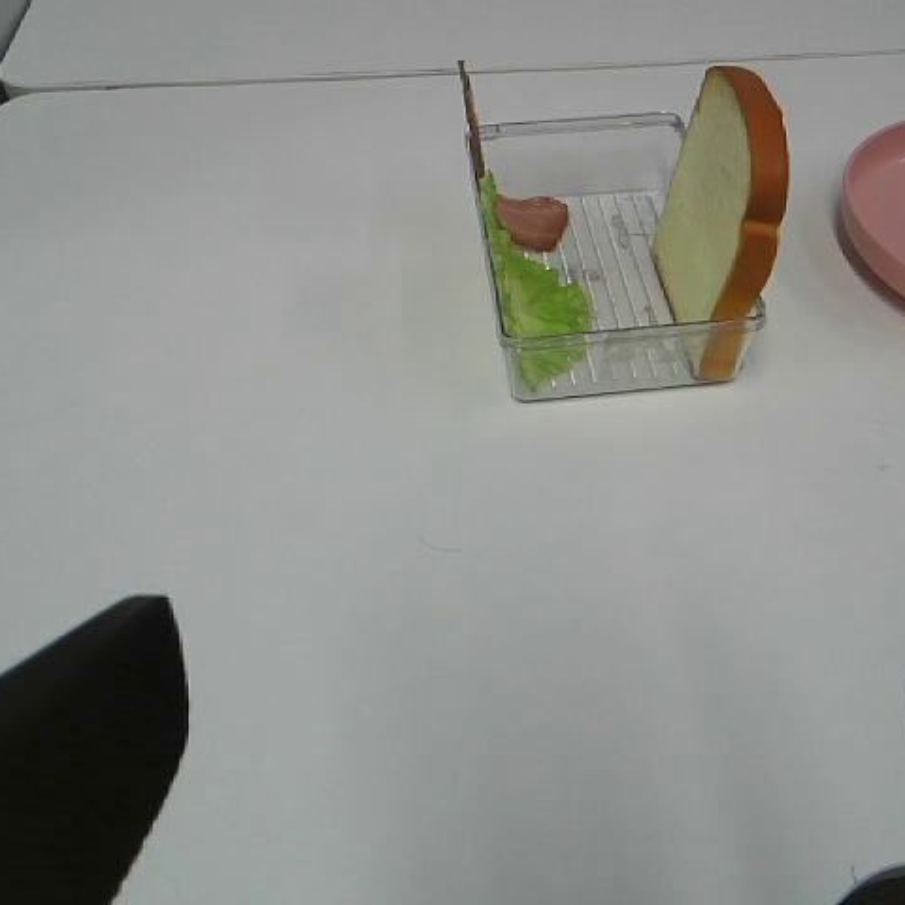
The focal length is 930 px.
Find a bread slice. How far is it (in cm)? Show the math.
Position in the image: (726, 202)
Edges: (694, 321), (761, 82)
Span in the image = sqrt((761 - 694)^2 + (321 - 82)^2) = 248 px
True span ≈ 11.9 cm
Distance = focal length * true span / span in the image = 930 * 11.9 / 248 = 44.6 cm
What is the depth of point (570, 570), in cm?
41.6
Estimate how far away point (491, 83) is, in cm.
69.3
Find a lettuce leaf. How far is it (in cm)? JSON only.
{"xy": [542, 306], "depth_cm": 51.6}
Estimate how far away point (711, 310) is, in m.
0.460
